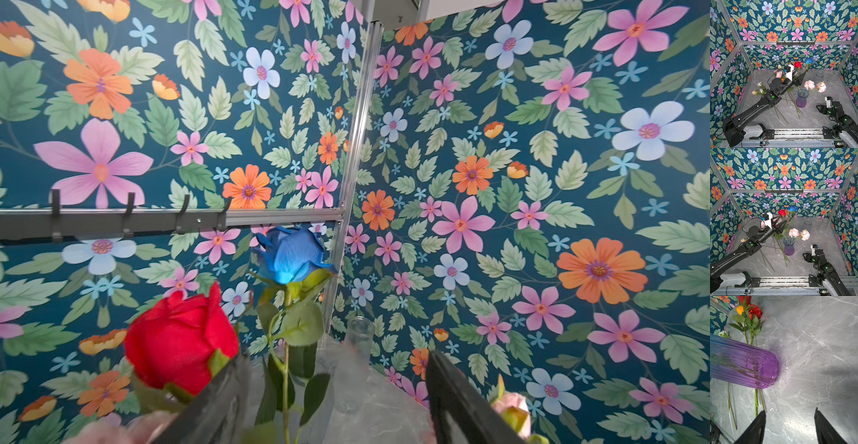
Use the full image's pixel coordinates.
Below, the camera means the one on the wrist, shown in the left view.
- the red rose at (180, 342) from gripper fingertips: 7.9 centimeters
